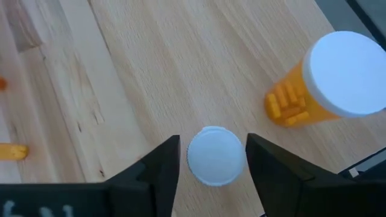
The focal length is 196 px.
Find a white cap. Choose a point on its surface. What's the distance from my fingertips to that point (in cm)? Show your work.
Where the fingertips would meet: at (215, 143), depth ~ 10.9 cm
White cap: at (216, 156), depth ~ 9.0 cm
Ahead = object depth - fingertip depth = 9.0 - 10.9 = -1.9 cm
Right of the fingertips ~ -0.1 cm
Down from the fingertips ~ 0.3 cm
Distance = sqrt(ahead**2 + right**2 + down**2) = sqrt((-1.9)**2 + (-0.1)**2 + 0.3**2) = 1.9 cm
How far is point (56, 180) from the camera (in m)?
0.27
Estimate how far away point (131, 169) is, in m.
0.07
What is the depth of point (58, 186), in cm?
3.5
